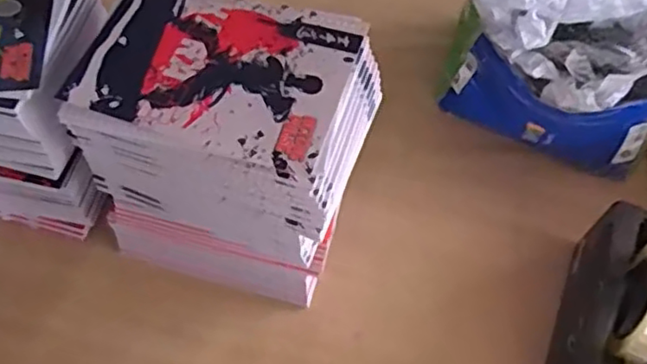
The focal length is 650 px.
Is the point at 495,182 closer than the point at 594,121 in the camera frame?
No

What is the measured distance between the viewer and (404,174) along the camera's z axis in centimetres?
71.9

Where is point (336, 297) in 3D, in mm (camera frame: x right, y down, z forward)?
(12, 114, 641)

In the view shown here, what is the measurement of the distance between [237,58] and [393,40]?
43.7 centimetres

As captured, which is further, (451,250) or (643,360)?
(451,250)

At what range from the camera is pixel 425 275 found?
665 mm

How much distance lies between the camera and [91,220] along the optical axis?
2.127 ft

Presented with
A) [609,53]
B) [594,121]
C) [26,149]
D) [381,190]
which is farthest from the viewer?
[381,190]

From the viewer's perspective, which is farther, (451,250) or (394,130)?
(394,130)

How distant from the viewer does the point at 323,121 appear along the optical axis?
0.46 metres

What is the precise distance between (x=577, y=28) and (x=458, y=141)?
22.1cm

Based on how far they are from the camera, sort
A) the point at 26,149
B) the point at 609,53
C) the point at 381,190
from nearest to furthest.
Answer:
the point at 26,149, the point at 609,53, the point at 381,190

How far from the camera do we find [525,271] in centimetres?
66.5

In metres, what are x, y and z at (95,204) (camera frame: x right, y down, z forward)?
(-0.230, 0.023, 0.636)

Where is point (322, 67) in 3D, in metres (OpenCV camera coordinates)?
(-0.002, -0.086, 0.488)

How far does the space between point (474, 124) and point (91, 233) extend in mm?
456

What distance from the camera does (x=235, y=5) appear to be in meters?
0.52

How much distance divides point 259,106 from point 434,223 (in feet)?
0.97

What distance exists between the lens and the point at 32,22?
50.3 cm

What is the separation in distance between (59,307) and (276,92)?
0.34 metres

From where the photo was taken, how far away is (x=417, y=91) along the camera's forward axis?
0.82 m

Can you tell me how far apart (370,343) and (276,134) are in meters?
0.26

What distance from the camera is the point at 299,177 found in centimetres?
43.9
